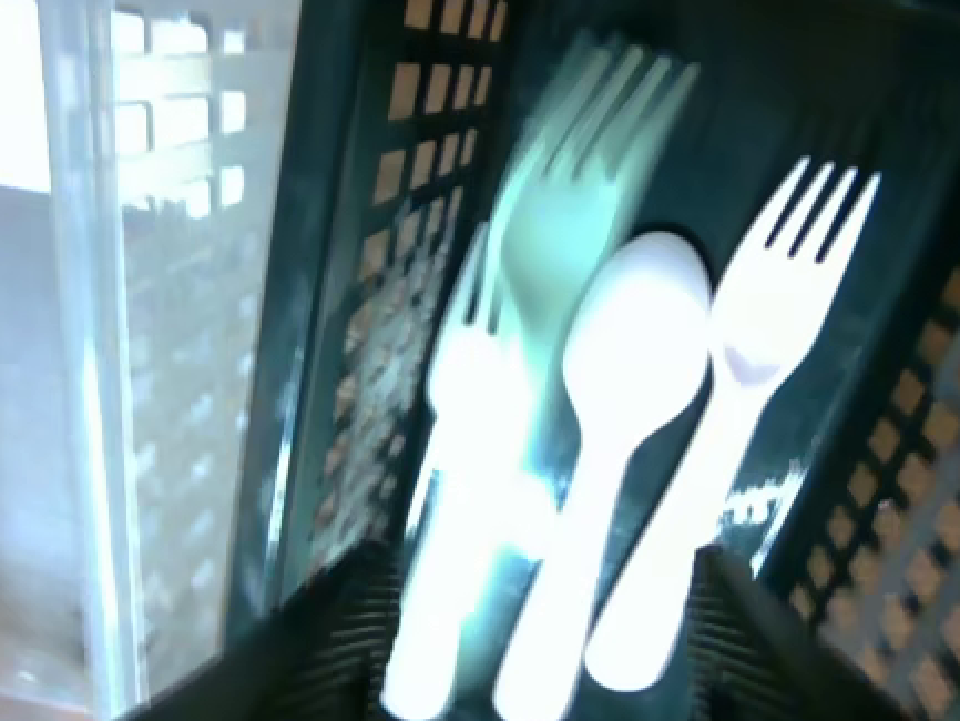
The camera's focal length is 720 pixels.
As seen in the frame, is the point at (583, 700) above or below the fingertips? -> below
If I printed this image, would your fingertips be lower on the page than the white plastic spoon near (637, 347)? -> yes
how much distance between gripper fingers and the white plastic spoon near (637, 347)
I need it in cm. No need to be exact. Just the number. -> 9
